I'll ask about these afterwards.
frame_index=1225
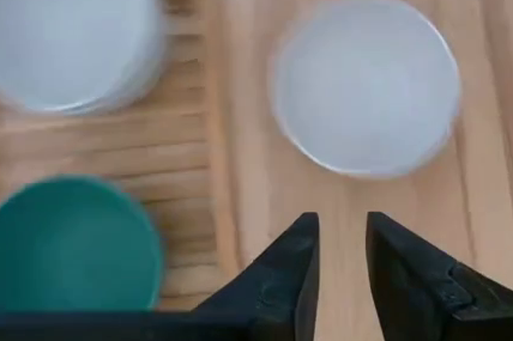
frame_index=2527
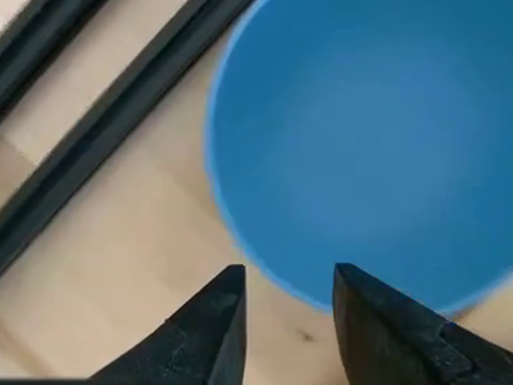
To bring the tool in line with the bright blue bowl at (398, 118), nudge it right.
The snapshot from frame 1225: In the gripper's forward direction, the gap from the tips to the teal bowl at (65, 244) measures 0.20 m.
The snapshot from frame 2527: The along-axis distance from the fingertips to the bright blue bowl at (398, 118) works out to 0.13 m.
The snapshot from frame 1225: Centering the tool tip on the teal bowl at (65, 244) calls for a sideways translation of 0.24 m to the left.
